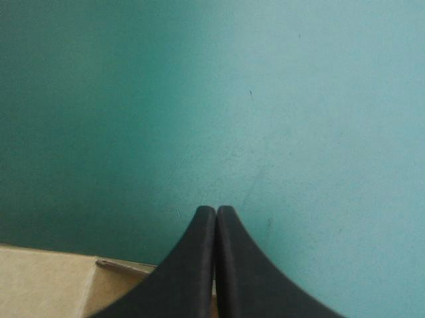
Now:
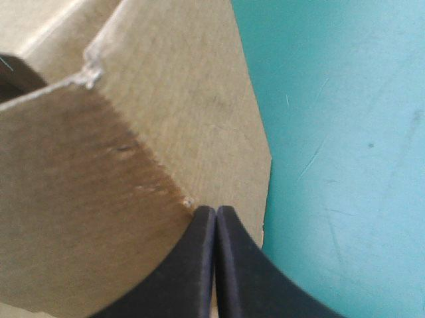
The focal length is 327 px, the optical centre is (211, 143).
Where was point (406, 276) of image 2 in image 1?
out of view
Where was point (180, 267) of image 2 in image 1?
on the gripper
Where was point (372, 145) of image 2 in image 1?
hidden
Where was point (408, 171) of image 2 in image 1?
hidden
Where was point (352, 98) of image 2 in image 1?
hidden
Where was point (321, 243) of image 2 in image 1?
out of view
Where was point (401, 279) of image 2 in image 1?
out of view
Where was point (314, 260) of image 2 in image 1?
out of view
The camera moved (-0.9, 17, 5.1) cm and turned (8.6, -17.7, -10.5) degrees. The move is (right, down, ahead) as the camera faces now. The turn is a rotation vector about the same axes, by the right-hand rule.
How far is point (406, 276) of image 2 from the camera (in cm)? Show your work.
Same point in image 1: out of view, so can't triangulate
Depth: about 20.5 cm
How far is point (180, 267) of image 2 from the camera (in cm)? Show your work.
Same point in image 1: it moves with the camera, so can't triangulate
Depth: about 7.8 cm
